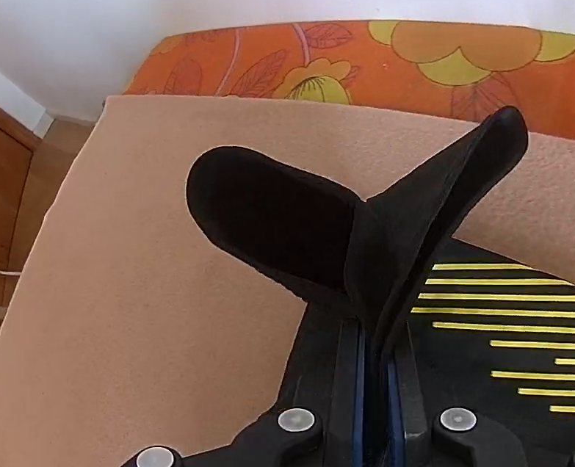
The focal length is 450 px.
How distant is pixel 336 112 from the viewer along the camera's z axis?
283mm

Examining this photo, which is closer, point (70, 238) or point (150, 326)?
point (150, 326)

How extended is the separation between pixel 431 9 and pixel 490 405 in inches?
9.75

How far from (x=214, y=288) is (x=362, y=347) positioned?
0.189m

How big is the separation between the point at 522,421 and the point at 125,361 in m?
0.260

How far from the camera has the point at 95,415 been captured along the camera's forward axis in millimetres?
305

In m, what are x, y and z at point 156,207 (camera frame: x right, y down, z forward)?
(-0.103, -0.019, 0.347)

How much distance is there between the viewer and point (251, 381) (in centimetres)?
24.5

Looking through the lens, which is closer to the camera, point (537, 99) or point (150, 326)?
point (537, 99)

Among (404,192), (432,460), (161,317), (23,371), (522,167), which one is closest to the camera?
(432,460)

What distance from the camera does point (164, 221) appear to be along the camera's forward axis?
1.096ft

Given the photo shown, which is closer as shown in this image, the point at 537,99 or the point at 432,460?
the point at 432,460

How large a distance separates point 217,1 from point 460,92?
25.5cm

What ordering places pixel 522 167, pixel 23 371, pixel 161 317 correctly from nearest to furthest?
pixel 522 167
pixel 161 317
pixel 23 371

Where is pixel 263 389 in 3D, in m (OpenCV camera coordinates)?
(-0.015, 0.085, 0.240)

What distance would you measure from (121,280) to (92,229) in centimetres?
8.1

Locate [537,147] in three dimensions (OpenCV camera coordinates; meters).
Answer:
(0.125, -0.043, 0.201)

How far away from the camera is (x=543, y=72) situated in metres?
0.217

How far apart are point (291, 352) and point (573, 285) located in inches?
5.59

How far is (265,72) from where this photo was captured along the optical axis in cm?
35.0

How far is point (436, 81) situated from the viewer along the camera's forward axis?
25.5 cm

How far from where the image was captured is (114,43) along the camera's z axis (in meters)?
0.573

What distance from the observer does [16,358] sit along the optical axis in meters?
0.395
